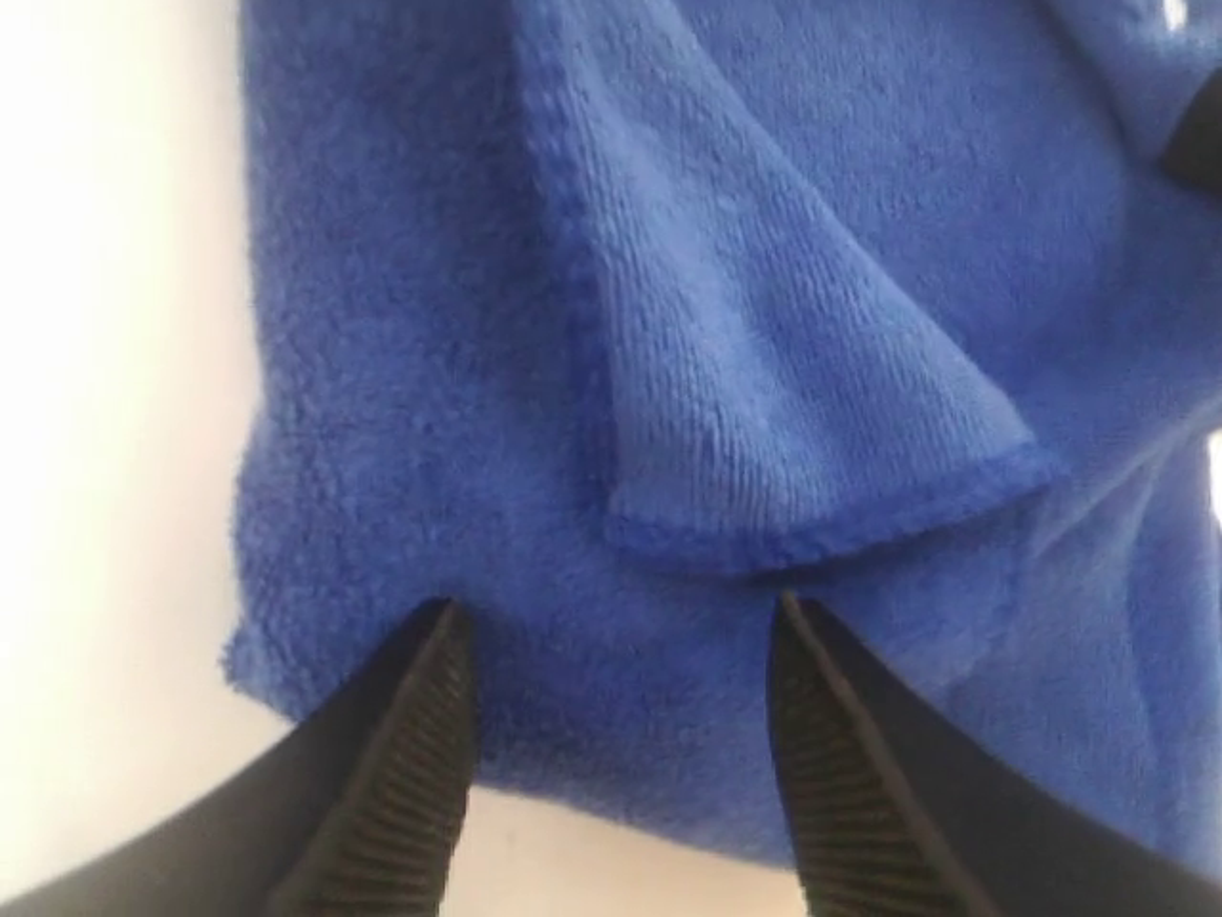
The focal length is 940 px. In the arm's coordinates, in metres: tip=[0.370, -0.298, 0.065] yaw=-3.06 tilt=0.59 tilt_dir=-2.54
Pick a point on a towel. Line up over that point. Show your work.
Towel: pixel (833, 377)
Spot straight below the gripper: (568, 636)
Offset right in the picture ≈ 0.038 m
Offset up in the picture ≈ 0.036 m
Picture right, in the arm's axes = (cos(yaw), sin(yaw)) = (cos(-3.06), sin(-3.06)) = (-0.997, -0.082)
Picture up, in the arm's axes = (-sin(yaw), cos(yaw)) = (0.082, -0.997)
Move = offset right · picture right + offset up · picture up = 0.038 · (-0.997, -0.082) + 0.036 · (0.082, -0.997) = (-0.035, -0.039) m
Target = tip + move = (0.370, -0.298) + (-0.035, -0.039) = (0.335, -0.337) m
Distance to move = √((-0.035)² + (-0.039)²) = 0.052 m
Already lined up (within 0.02 m)? 0.052 ≥ 0.02, so no
